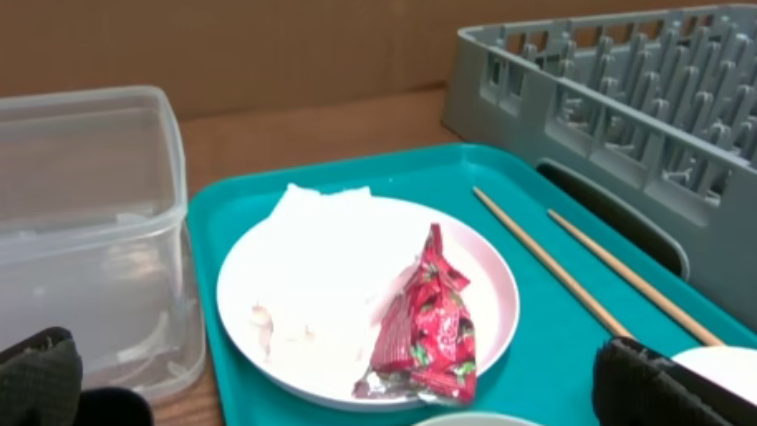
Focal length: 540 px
1. Estimate the left/right move needed to align the gripper with the plate at (491, 295). Don't use digits.
right: ten centimetres
2. Estimate the left/right move needed to align the gripper with the teal tray at (534, 387). Don't use digits.
right: eleven centimetres
3. Estimate the left/right move needed to align the gripper with the wrapper at (424, 367). Don't use digits.
right: four centimetres
4. How far ahead of your fingertips is the plate at (491, 295), counting only the way the gripper faces? Don't use digits.
twenty centimetres
